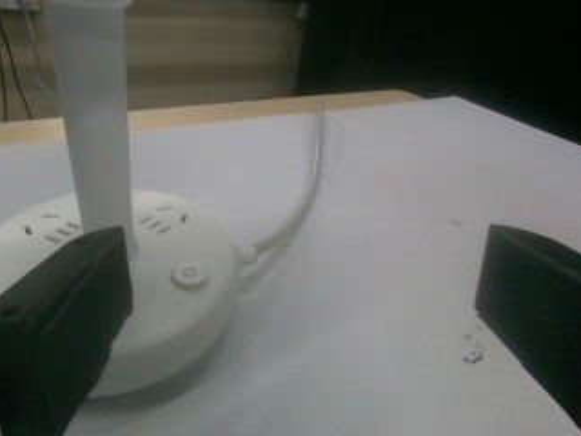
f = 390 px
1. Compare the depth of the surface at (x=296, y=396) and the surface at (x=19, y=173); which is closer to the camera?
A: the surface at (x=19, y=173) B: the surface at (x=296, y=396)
B
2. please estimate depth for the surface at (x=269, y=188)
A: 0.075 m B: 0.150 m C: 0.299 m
C
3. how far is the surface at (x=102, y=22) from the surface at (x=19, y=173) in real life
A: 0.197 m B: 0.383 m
A
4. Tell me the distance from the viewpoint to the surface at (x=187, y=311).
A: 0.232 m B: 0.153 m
B
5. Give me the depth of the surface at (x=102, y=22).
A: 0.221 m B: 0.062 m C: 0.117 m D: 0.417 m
C
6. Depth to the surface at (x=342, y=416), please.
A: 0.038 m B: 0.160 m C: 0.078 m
B
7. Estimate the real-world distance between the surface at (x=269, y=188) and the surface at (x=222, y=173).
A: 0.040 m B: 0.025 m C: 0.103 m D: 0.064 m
A
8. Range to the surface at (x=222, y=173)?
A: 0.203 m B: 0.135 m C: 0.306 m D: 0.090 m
C
